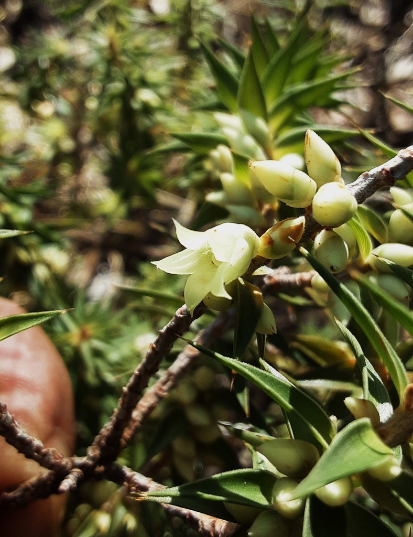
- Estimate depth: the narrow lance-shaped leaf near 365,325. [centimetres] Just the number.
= 9.5
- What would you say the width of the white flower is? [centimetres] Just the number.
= 1.2
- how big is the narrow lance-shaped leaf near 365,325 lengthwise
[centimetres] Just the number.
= 2.1
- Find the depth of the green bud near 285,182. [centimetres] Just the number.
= 10.2
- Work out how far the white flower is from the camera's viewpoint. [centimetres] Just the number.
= 9.9
